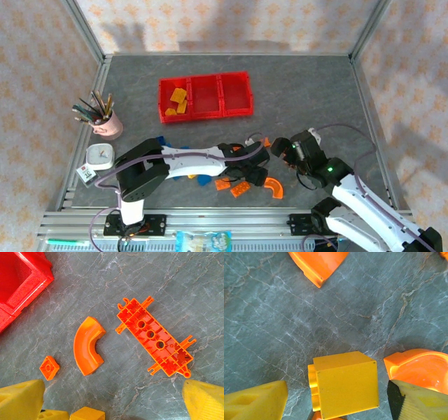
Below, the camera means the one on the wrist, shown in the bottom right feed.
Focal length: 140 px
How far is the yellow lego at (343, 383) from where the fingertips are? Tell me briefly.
The yellow lego at (343, 383) lies roughly 0.5 in from the fingertips.
